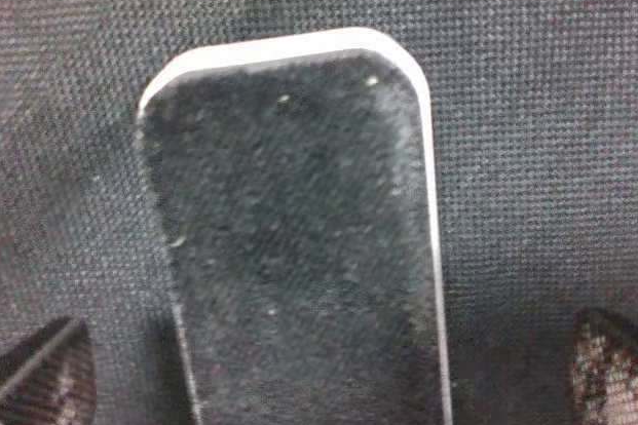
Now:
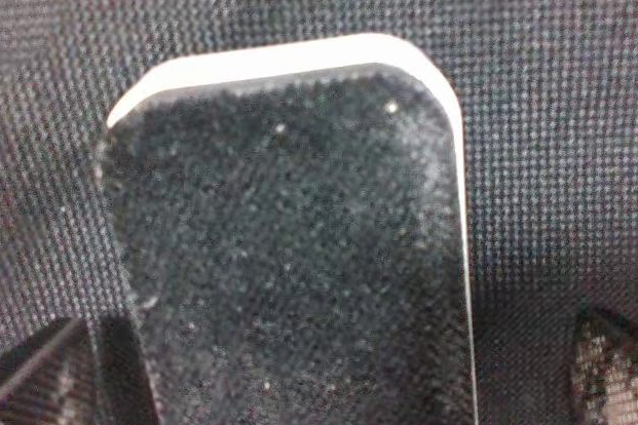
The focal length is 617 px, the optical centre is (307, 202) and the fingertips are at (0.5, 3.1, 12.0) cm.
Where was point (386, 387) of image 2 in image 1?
[368, 312]
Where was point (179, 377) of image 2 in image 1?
[199, 305]
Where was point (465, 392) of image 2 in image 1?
[432, 315]
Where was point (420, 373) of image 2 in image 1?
[396, 299]
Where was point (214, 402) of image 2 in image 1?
[228, 327]
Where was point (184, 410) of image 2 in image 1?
[203, 333]
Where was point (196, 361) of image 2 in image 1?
[214, 292]
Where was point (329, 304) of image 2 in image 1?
[323, 243]
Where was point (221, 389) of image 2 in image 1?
[234, 315]
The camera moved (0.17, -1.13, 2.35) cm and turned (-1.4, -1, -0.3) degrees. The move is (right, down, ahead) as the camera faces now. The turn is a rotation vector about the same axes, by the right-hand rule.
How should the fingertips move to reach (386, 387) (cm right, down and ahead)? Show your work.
Match in image 1: (368, 312)
Lens distortion: small
Without the rotation = (368, 312) rotated by (1.4, 1, 0.3) degrees = (378, 297)
Parallax in y = 297 - 387 = -90 px
Pixels from centre = 297 - 202 = 95 px
Depth = (focal length * move down - pixels from centre * move ahead) / parallax = (617 * (-1.13) - 95 * 2.35) / (-90) = (-697.21 - 223.25) / (-90) = -920.46 / (-90) = 10.2 cm
Right of the camera = (x - centre x) * depth / focal length = (386 - 307) * 10.2 / 617 = 1.3 cm
Down from the camera = (y - centre y) * depth / focal length = (387 - 202) * 10.2 / 617 = 3.1 cm
From the fingertips = (right, down, depth) - fingertips = (1.3, 3.1, 10.2) - (0.5, 3.1, 12.0) = (0.8, 0.0, -1.8) cm
Would the fingertips close on that exact spot? yes
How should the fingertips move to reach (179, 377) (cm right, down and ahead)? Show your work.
Match in image 1: (199, 305)
Lens distortion: small
Without the rotation = (199, 305) rotated by (1.4, 1, 0.3) degrees = (210, 289)
Parallax in y = 289 - 377 = -88 px
Pixels from centre = 289 - 202 = 87 px
Depth = (focal length * move down - pixels from centre * move ahead) / parallax = (617 * (-1.13) - 87 * 2.35) / (-88) = (-697.21 - 204.45) / (-88) = -901.66 / (-88) = 10.2 cm
Right of the camera = (x - centre x) * depth / focal length = (179 - 307) * 10.2 / 617 = -2.1 cm
Down from the camera = (y - centre y) * depth / focal length = (377 - 202) * 10.2 / 617 = 2.9 cm
From the fingertips = (right, down, depth) - fingertips = (-2.1, 2.9, 10.2) - (0.5, 3.1, 12.0) = (-2.6, -0.2, -1.8) cm
Would the fingertips close on that exact spot? maybe
